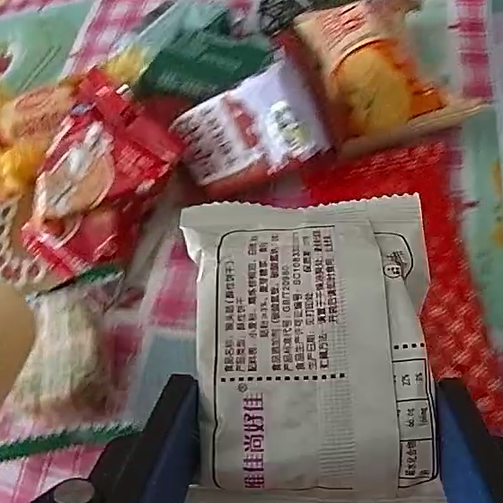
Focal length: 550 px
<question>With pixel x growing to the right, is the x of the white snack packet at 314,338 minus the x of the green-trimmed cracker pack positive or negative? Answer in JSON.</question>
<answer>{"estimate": "positive"}</answer>
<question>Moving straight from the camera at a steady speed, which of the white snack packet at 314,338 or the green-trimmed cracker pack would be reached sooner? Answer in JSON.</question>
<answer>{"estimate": "the white snack packet"}</answer>
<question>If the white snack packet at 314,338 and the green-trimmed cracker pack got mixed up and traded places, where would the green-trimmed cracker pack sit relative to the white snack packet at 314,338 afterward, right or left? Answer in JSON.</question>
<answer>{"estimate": "right"}</answer>
